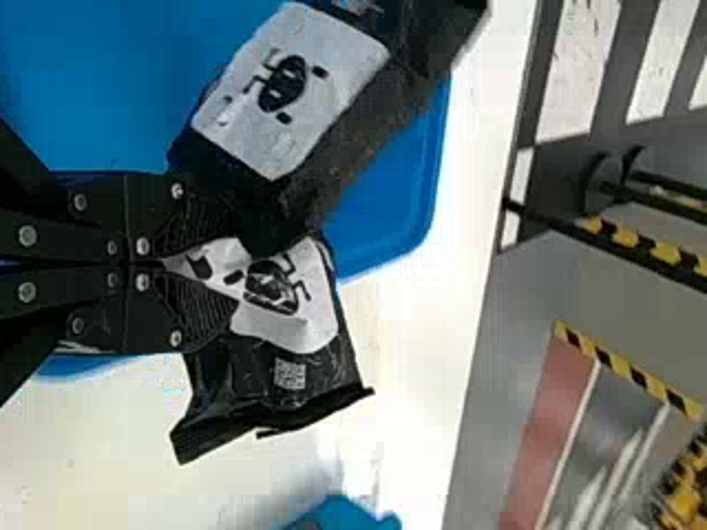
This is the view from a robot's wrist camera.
the surface at <429, 213> depth (m): 0.31
camera depth of the surface at <367, 480> (m): 0.56
the surface at <385, 157> observed depth (m): 0.31
